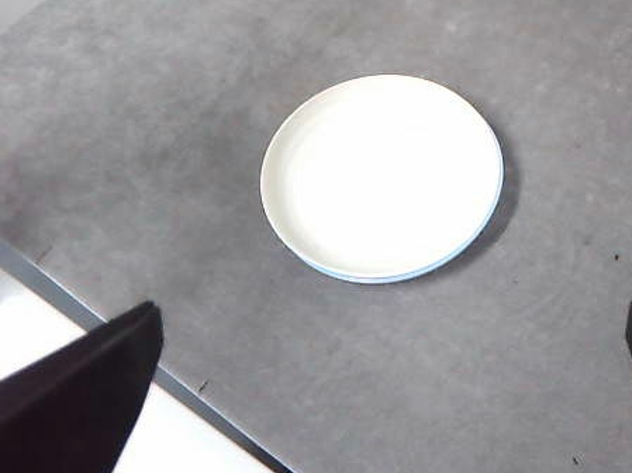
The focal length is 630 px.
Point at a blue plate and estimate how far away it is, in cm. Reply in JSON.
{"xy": [475, 230], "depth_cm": 49.8}
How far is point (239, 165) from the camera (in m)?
0.61
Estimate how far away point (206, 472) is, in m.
0.45
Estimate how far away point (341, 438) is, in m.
0.45
